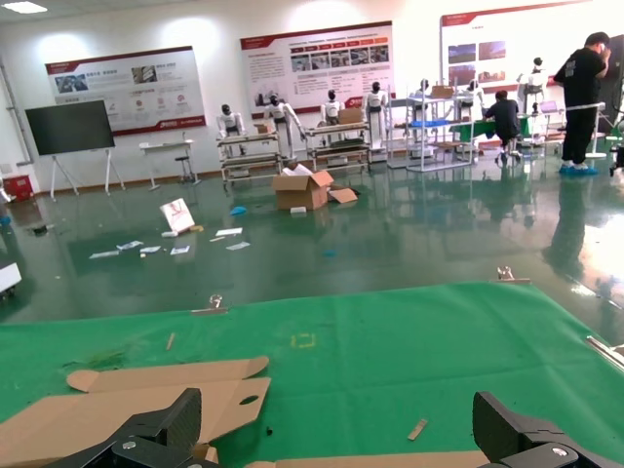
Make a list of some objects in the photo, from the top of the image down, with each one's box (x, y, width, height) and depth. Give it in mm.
1. wall poster board: [441, 0, 156, 90], 6235 mm
2. wall poster board: [241, 21, 153, 97], 6891 mm
3. wall poster board: [46, 47, 160, 89], 6857 mm
4. white humanoid robot: [363, 82, 24, 69], 6811 mm
5. white humanoid robot: [321, 90, 24, 54], 6894 mm
6. white humanoid robot: [264, 95, 42, 64], 7004 mm
7. black display screen: [26, 100, 89, 56], 6817 mm
8. white humanoid robot: [216, 104, 31, 54], 7015 mm
9. white metal rack: [305, 122, 66, 49], 6919 mm
10. white metal rack: [217, 133, 65, 55], 6909 mm
11. small white table: [138, 139, 63, 52], 7043 mm
12. black stool: [175, 155, 21, 28], 7293 mm
13. open brown cardboard box: [272, 171, 61, 39], 4305 mm
14. red box: [3, 176, 30, 26], 6672 mm
15. open brown cardboard box: [0, 357, 270, 111], 452 mm

